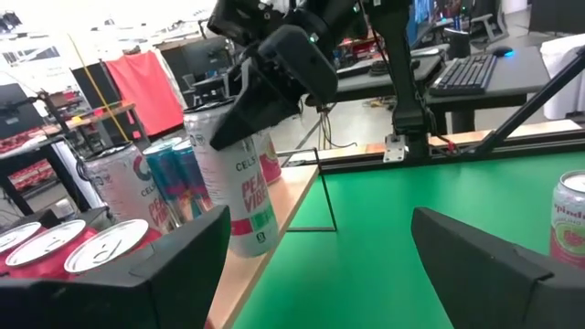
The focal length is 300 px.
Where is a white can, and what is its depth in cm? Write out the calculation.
Position in the image: (234, 181)
Edge pixels: (207, 187), (260, 169)
Apparent size = √((260 − 207)² + (187 − 169)²) = 56 px
Actual size ≈ 5.4 cm
Distance = focal length × actual size ÷ apparent size = 300 × 5.4 ÷ 56 = 28.9 cm
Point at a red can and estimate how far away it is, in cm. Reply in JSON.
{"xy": [129, 236], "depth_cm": 20.6}
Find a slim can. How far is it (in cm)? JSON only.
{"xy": [568, 228], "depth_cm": 35.3}
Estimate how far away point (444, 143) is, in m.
0.748
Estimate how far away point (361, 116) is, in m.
3.661
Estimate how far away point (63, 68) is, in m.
4.385
